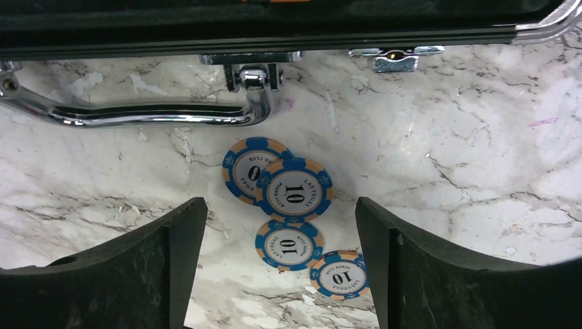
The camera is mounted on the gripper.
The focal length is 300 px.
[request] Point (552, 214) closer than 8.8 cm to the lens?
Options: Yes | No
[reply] No
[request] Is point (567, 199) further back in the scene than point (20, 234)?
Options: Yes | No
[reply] No
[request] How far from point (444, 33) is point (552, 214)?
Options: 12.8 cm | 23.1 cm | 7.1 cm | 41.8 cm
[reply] 12.8 cm
